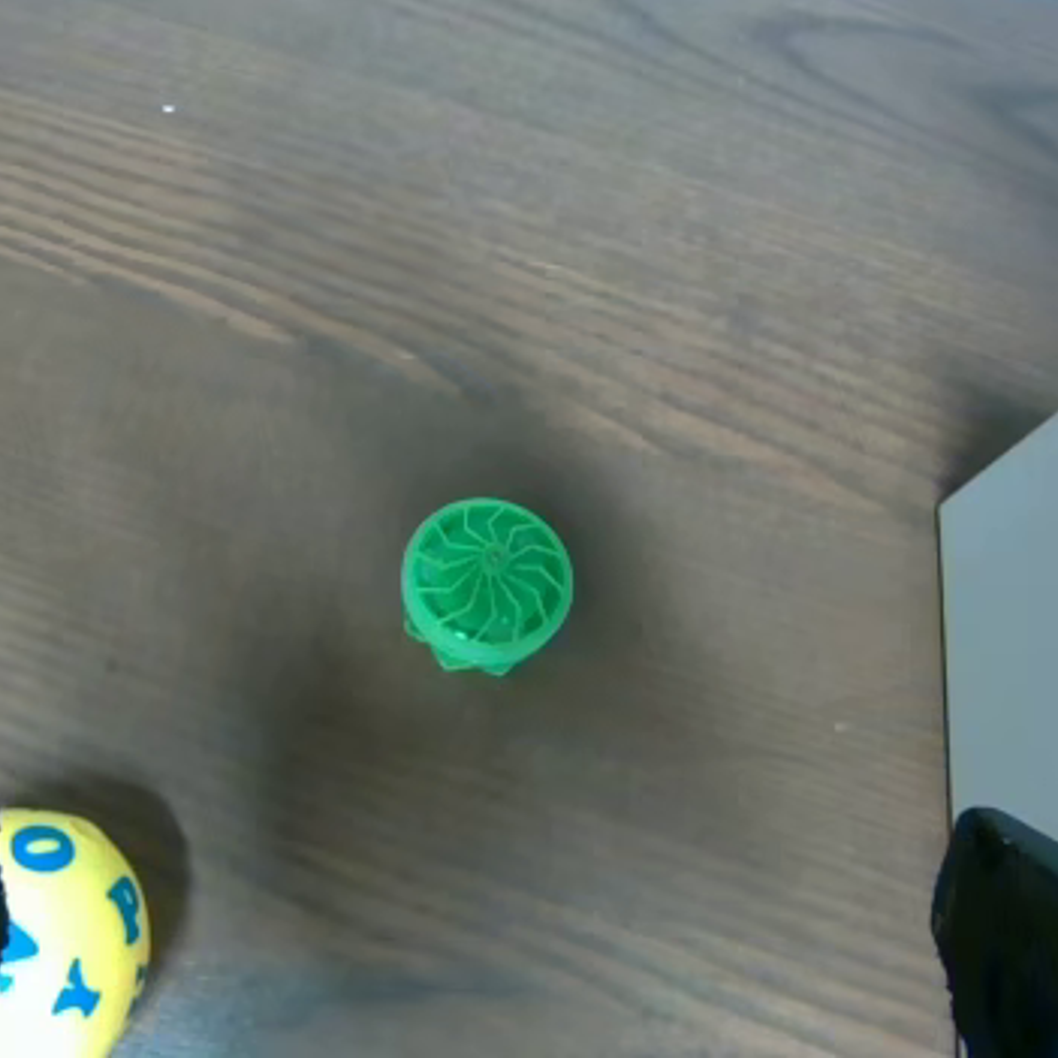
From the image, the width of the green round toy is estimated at 5.0 cm.
